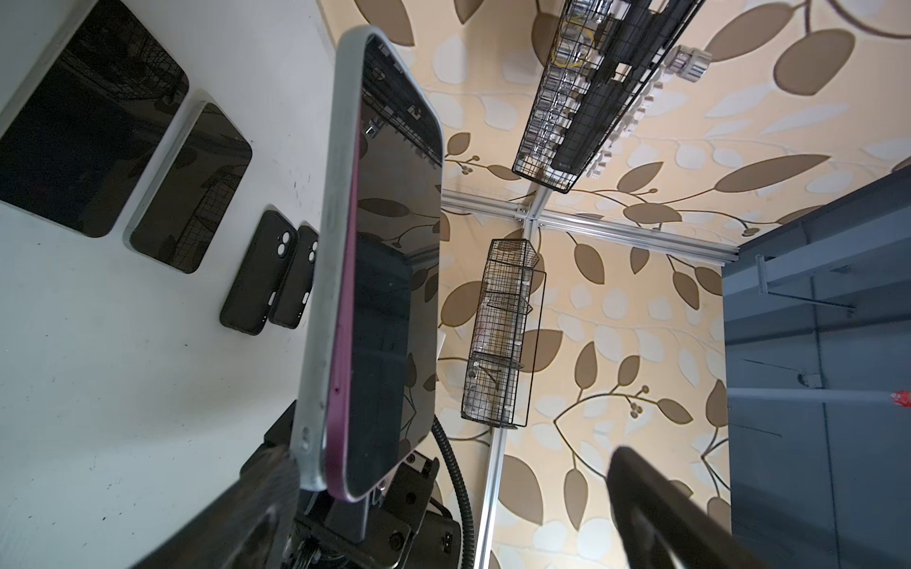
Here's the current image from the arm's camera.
Tell me whether the jaws would still fall short of the phone at (365,398) once pushed 4 centimetres along their axis. (yes/no) No.
To center the phone at (365,398) on the gripper's axis, what sideways and vertical motion is required? Left: 3.0 centimetres, then up: 0.6 centimetres.
